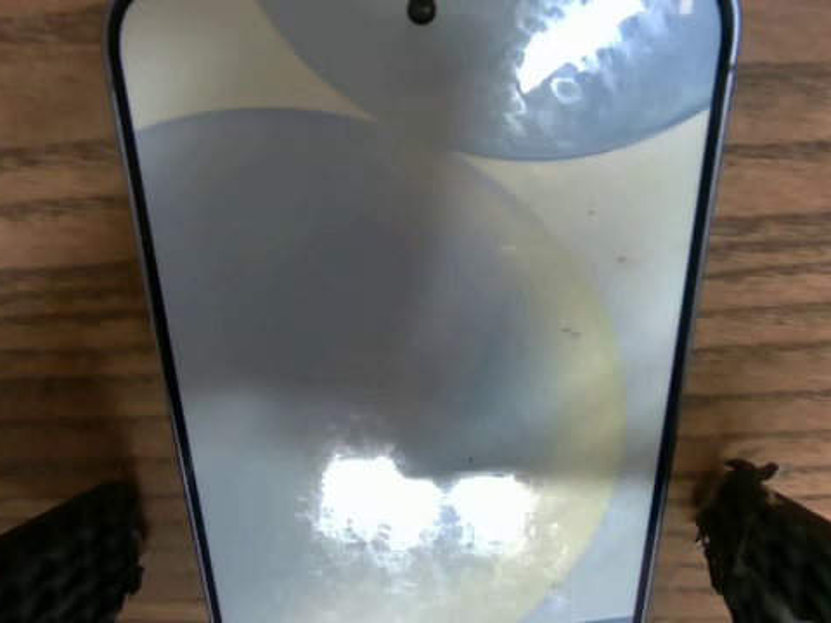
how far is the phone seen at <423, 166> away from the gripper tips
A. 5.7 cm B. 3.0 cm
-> A.
